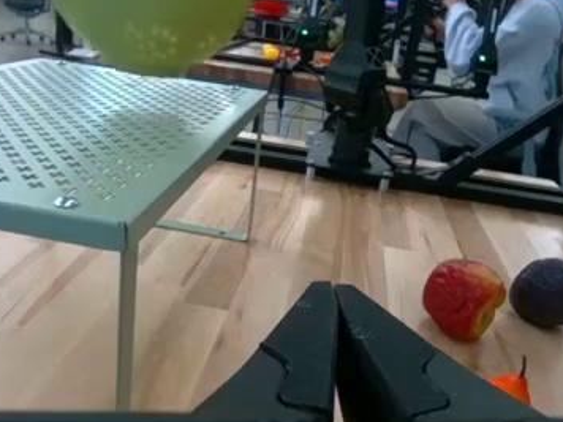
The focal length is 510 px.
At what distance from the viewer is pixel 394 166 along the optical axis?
749mm

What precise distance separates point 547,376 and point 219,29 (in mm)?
349

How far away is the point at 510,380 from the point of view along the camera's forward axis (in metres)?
0.327

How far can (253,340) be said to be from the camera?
1.246ft

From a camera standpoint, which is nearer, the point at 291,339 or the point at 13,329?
the point at 291,339

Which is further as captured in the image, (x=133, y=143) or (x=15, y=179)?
(x=133, y=143)

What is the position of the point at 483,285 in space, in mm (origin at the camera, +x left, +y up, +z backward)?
(-156, -58, -394)

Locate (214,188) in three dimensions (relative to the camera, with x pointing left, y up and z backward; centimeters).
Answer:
(8.5, 2.8, -65.4)

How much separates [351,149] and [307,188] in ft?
0.333

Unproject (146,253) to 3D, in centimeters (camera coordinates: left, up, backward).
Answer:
(12.6, -4.0, -47.9)

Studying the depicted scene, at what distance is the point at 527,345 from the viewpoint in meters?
0.418

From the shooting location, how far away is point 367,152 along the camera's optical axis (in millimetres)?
755

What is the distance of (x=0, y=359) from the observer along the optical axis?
1.075ft

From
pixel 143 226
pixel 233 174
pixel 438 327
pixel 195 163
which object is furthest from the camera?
pixel 233 174

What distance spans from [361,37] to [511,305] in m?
0.401

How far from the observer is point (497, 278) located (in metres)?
0.403

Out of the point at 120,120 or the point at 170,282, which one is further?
the point at 170,282

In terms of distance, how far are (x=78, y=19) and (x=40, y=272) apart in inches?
8.42

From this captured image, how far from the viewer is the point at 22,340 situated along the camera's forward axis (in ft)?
1.136

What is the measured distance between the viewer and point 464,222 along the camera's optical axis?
0.656 metres

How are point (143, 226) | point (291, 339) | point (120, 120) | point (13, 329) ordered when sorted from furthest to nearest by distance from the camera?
point (13, 329) > point (120, 120) > point (143, 226) > point (291, 339)

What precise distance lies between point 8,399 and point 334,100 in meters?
0.558
